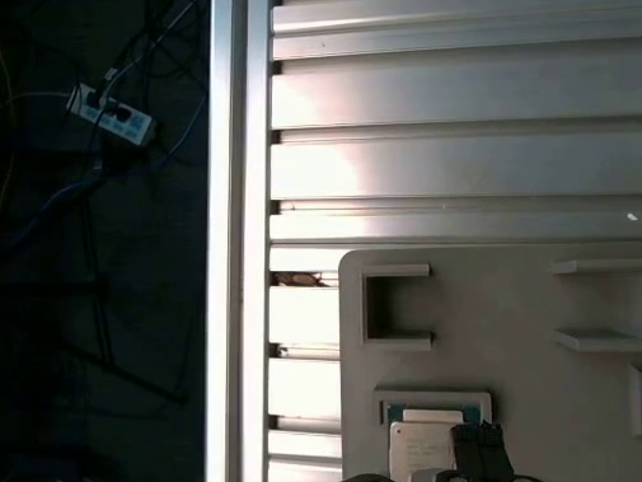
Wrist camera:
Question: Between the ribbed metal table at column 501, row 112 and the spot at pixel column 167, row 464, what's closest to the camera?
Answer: the ribbed metal table at column 501, row 112

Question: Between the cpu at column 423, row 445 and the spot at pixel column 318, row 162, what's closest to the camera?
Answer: the cpu at column 423, row 445

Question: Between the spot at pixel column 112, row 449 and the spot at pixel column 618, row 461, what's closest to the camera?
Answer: the spot at pixel column 618, row 461

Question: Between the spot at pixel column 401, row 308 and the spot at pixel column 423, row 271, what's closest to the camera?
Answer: the spot at pixel column 423, row 271

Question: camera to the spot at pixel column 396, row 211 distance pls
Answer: 269 mm

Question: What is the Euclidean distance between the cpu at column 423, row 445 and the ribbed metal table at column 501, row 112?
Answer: 171 mm

